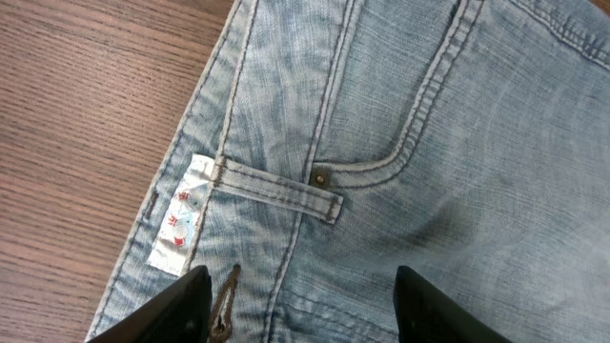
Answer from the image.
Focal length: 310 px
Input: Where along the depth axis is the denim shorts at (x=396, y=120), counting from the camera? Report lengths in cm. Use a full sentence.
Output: In this image, the depth of the denim shorts at (x=396, y=120) is roughly 15.4 cm.
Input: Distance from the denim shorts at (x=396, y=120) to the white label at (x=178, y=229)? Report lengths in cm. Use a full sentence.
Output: The straight-line distance between the white label at (x=178, y=229) and the denim shorts at (x=396, y=120) is 11.6 cm.
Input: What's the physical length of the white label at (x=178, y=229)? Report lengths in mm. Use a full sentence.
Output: Measured end to end, the white label at (x=178, y=229) is approximately 55 mm.
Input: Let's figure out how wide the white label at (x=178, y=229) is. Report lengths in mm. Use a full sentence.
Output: The true width of the white label at (x=178, y=229) is 13 mm.
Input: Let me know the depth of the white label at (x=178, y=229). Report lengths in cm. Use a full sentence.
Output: From where the picture was taken, the white label at (x=178, y=229) is about 13.9 cm away.
